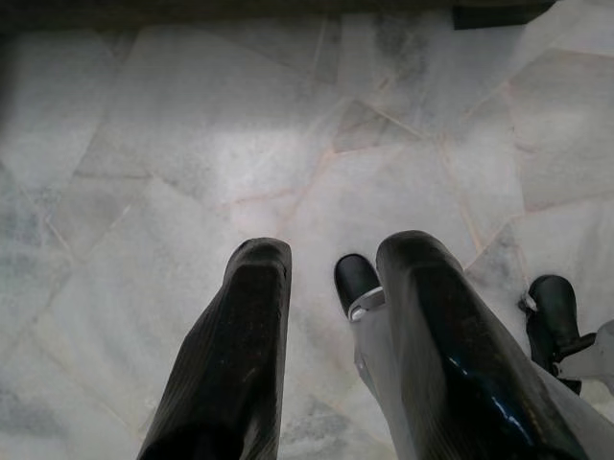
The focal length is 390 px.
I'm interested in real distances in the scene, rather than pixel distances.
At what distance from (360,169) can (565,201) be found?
0.334 m

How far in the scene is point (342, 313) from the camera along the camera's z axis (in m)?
0.640

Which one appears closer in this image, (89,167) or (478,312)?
(478,312)

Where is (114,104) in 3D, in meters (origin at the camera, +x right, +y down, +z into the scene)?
(-0.356, -0.225, 0.702)

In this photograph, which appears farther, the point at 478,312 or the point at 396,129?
the point at 396,129

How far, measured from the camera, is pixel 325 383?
641 millimetres

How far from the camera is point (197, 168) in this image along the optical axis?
0.674 m

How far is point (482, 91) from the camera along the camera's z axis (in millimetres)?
642

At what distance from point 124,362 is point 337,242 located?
1.389 feet

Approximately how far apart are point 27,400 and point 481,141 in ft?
2.963

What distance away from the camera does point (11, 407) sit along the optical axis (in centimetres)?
68.9

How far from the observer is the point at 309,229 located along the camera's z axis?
0.650 m

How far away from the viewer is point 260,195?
66.0cm

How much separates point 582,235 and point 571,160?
0.122m

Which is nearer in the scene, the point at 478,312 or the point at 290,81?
the point at 478,312

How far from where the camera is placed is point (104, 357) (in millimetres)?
675

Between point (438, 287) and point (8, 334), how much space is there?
2.824 ft

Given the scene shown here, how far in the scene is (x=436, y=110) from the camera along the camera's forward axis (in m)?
0.645

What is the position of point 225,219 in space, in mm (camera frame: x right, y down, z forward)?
(-145, -15, 664)

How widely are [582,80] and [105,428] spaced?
998 mm

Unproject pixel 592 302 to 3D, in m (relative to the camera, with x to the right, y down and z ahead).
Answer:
(0.446, 0.117, 0.614)
